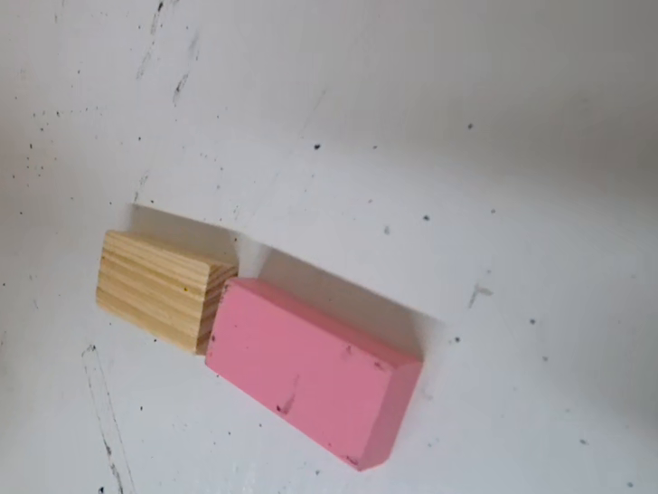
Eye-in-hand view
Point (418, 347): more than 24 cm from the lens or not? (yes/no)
no
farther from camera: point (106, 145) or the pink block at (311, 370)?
point (106, 145)
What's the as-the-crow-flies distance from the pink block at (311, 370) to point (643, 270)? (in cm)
7.3
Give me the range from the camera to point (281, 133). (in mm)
194
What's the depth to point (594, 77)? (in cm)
15.2
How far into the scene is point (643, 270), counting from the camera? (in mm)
144
